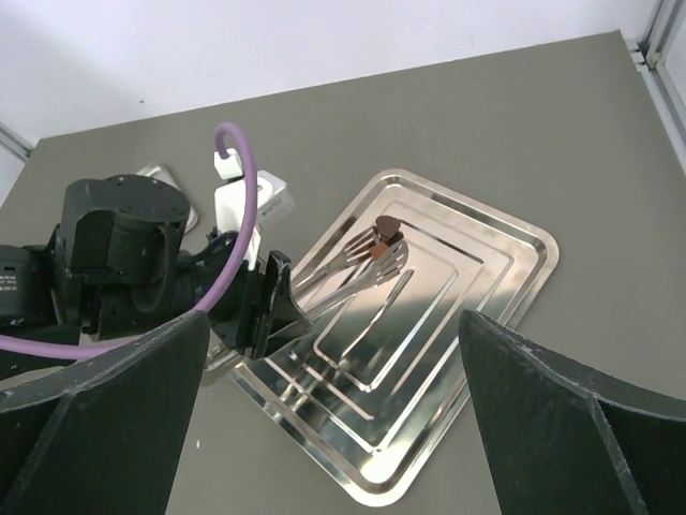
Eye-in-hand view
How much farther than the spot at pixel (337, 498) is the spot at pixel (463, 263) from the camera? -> about 87 mm
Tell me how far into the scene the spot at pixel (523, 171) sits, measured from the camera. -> about 535 mm
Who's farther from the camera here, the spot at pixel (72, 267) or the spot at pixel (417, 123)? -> the spot at pixel (417, 123)
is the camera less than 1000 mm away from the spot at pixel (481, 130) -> yep
